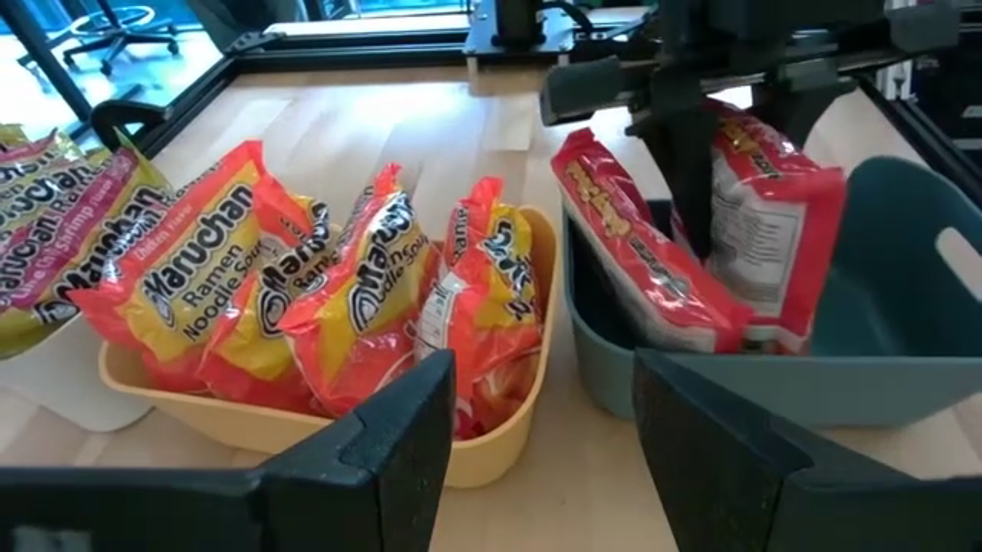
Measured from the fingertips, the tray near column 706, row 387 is 3.6 cm away.
